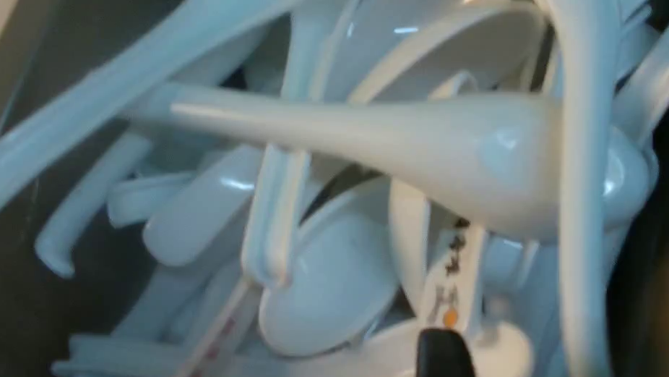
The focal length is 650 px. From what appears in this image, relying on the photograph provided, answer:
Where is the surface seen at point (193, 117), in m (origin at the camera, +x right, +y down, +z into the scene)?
(-0.040, -0.020, 0.190)

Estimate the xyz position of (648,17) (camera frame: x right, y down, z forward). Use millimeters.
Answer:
(96, -52, 202)

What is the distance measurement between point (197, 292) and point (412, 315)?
0.075 metres

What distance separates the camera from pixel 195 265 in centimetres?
21.4

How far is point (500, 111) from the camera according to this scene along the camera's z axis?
0.161 m

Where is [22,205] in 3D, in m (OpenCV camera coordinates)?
(-0.094, 0.005, 0.199)

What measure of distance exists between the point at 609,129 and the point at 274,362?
0.386ft

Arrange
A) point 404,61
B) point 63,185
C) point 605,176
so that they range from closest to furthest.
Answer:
point 605,176, point 404,61, point 63,185

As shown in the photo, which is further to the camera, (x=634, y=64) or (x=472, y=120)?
(x=634, y=64)

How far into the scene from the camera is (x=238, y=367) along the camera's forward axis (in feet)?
0.659

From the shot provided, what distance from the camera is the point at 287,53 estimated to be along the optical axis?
0.207m

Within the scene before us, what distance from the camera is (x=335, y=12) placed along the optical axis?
20.6 cm

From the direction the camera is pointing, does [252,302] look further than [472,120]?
Yes

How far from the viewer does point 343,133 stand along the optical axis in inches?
6.71

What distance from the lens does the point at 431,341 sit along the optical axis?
0.107 meters

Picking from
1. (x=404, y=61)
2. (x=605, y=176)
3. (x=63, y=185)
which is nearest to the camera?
(x=605, y=176)

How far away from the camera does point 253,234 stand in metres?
0.175

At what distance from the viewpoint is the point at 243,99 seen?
0.612 ft

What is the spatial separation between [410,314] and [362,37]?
8.6 centimetres

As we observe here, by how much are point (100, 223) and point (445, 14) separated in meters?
0.130

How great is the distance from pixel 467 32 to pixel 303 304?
3.47 inches

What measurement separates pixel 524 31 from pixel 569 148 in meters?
0.041

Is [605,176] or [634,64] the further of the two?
[634,64]
